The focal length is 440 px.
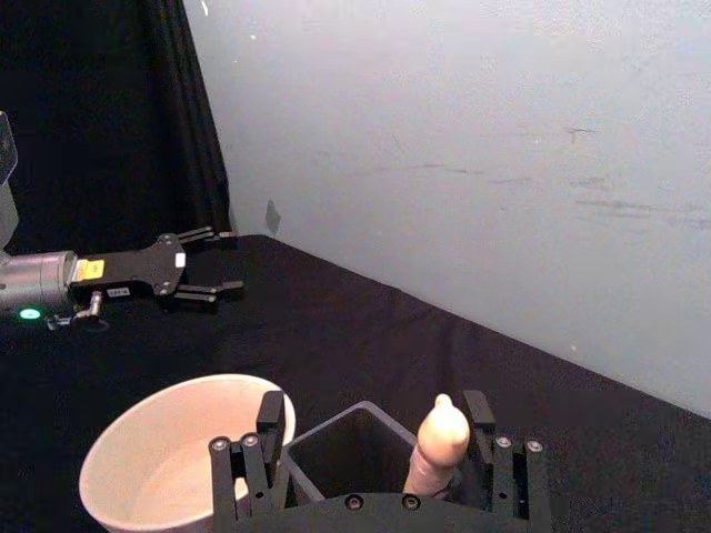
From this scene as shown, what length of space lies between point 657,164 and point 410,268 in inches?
12.50

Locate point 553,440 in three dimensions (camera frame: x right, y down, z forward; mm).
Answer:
(156, 136, 339)

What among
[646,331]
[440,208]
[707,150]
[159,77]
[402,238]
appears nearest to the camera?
[707,150]

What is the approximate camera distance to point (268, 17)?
68.0cm

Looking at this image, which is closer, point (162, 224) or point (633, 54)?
point (633, 54)

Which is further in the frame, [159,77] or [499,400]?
[159,77]

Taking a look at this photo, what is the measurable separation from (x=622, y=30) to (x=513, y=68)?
0.092 meters

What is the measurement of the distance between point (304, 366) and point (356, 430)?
0.848 feet

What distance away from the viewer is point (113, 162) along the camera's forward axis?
3.041 feet

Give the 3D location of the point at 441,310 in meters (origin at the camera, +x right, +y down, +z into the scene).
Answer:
(0.110, 0.054, 0.547)

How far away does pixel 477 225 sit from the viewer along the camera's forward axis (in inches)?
18.96

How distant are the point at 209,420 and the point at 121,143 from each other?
798 millimetres

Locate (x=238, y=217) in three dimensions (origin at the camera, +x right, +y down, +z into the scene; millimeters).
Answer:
(-273, -118, 1040)

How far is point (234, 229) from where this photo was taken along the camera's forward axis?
1.078m

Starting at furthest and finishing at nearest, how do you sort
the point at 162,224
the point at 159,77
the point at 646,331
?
the point at 162,224, the point at 159,77, the point at 646,331

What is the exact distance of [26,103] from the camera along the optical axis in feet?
2.680

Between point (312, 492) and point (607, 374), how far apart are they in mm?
348

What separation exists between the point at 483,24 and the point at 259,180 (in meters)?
0.576

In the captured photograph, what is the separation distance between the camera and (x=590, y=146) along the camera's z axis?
36.1 cm

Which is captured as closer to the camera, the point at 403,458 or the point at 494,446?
the point at 494,446

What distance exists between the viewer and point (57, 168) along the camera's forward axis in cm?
87.0

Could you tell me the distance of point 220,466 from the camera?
0.407 feet

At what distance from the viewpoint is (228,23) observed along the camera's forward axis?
0.787 meters
